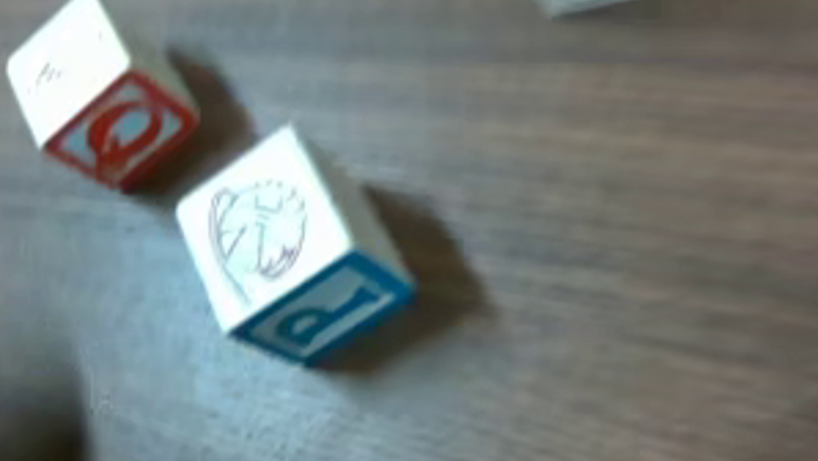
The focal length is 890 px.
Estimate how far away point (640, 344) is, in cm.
15.3
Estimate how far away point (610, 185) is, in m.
0.17
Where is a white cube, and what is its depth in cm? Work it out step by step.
Pixel: (102, 94)
Edge pixels: (34, 34), (160, 160)
Apparent span = √((160 − 34)² + (160 − 34)²) = 178 px
True span ≈ 4.3 cm
Distance = focal length × true span / apparent span = 890 × 4.3 / 178 = 21.5 cm
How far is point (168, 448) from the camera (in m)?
0.19
